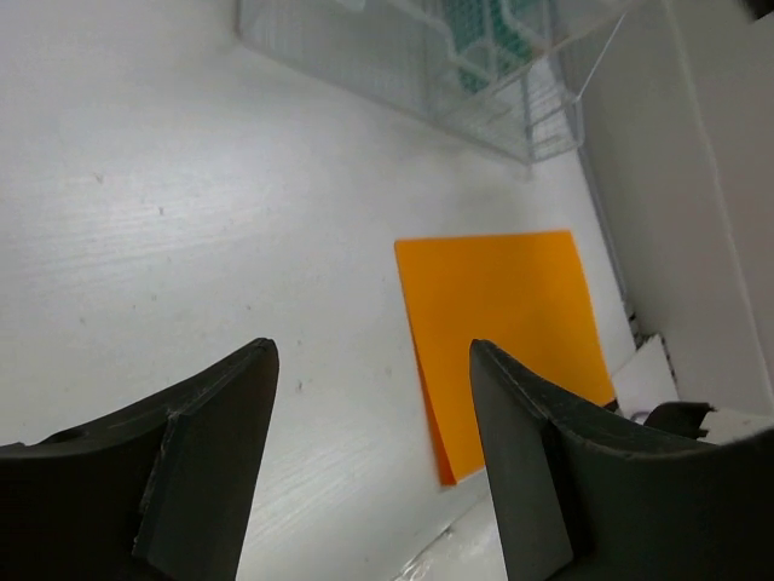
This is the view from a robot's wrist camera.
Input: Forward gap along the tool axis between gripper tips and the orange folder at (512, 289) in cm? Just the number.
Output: 27.8
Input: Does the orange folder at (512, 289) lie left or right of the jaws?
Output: right
